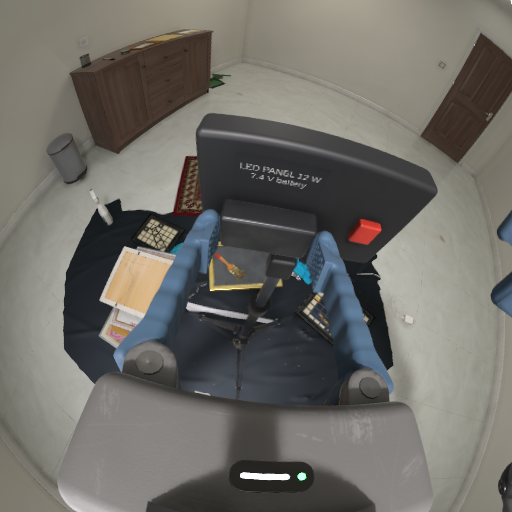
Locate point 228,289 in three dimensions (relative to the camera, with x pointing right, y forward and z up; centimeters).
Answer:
(-14.7, 124.1, -17.9)

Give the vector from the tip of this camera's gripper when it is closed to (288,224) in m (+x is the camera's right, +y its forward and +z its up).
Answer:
(0.015, -0.015, 0.010)

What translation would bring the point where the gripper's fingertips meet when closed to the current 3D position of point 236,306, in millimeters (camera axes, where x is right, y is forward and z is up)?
(-111, 1049, -280)

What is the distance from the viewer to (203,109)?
2.078m

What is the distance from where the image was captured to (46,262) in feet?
3.806

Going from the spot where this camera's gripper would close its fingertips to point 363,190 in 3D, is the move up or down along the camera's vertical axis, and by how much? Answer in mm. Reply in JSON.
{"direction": "up", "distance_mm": 32}

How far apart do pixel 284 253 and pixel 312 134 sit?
9.6 cm

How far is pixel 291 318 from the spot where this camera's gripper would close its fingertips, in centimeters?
106.7

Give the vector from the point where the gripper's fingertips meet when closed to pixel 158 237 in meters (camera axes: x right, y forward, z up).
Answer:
(-0.589, 1.143, 0.099)

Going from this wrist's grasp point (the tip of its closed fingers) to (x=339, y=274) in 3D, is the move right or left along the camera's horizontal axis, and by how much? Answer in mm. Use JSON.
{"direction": "right", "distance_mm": 43}

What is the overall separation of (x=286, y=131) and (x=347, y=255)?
139 millimetres

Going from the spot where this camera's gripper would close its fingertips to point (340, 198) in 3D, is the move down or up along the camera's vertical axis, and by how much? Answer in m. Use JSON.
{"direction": "up", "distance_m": 0.028}

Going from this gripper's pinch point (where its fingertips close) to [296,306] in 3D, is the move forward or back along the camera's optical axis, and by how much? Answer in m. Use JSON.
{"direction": "forward", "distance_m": 1.089}

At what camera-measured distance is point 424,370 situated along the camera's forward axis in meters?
1.144

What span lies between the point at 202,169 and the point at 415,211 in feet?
0.519

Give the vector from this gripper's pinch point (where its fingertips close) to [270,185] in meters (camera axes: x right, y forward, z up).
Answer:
(0.002, -0.025, 0.035)

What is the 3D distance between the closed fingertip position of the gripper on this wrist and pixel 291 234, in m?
0.022

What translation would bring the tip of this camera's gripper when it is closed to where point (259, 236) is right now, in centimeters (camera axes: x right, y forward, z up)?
(-0.5, -0.4, 0.3)

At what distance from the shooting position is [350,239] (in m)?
0.181

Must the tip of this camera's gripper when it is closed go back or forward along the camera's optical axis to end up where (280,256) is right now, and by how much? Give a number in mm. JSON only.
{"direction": "forward", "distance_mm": 67}
